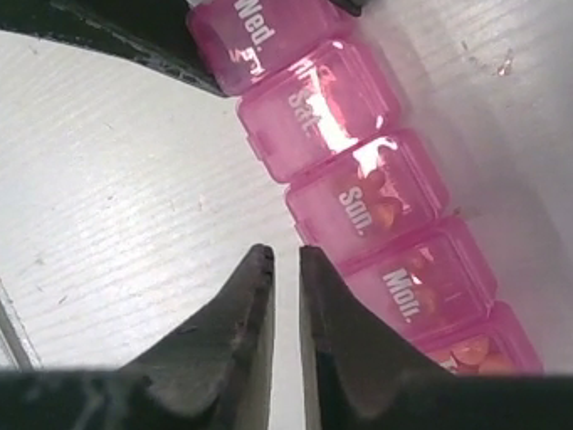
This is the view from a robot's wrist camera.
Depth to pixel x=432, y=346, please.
It's roughly 17.9 cm from the lens.
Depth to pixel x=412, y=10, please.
It's roughly 18.2 cm from the lens.
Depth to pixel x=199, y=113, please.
It's roughly 21.7 cm from the lens.
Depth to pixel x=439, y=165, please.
It's roughly 19.0 cm from the lens.
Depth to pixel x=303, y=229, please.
It's roughly 18.7 cm from the lens.
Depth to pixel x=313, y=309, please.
It's roughly 10.5 cm from the lens.
